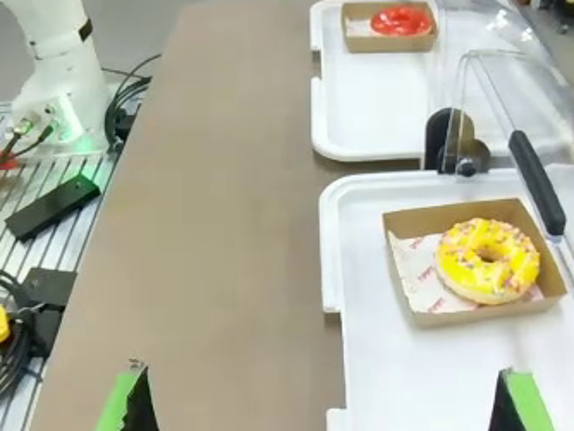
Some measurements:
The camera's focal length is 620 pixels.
Q: Report the depth value at the yellow donut at pixel (485, 261).
A: 21.3 inches
Q: Report the depth value at the surface at (306, 409).
A: 19.0 inches
Q: Report the depth value at the surface at (440, 163).
A: 25.1 inches
Q: Report the depth value at the surface at (308, 251).
A: 24.3 inches
